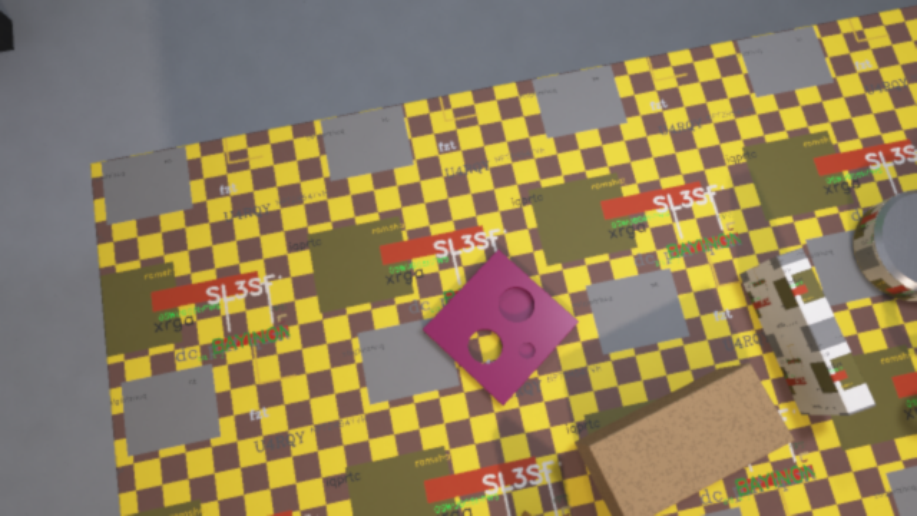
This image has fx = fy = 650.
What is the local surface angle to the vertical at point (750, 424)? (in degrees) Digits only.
90
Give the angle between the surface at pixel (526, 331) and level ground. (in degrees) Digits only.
0
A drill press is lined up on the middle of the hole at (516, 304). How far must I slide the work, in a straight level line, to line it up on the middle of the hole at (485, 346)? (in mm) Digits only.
41
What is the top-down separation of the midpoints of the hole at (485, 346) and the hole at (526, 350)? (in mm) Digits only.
33
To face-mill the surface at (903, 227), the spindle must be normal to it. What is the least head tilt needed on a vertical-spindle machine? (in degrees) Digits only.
0
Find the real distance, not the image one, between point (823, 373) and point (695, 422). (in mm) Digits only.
98
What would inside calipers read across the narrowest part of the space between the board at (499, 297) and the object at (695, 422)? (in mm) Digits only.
58
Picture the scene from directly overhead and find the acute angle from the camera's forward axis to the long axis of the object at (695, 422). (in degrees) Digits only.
64
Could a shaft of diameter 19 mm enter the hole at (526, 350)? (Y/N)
N
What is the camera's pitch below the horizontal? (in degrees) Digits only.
77
